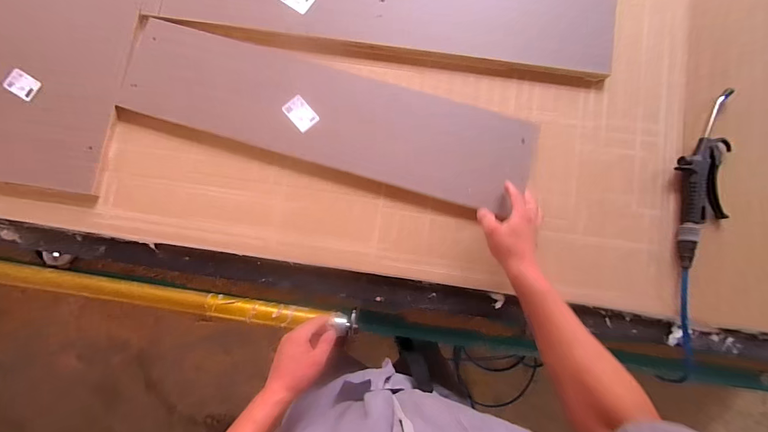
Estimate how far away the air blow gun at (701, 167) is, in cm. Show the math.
Opposite edges: (732, 89), (685, 268)
Physical span ≈ 32.9 cm
Span in pixels = √((732 − 685)² + (268 − 89)²) = 185 px
Focal length ≈ 340 px
Distance = focal length × physical span ÷ span in pixels = 340 × 32.9 ÷ 185 = 60.5 cm
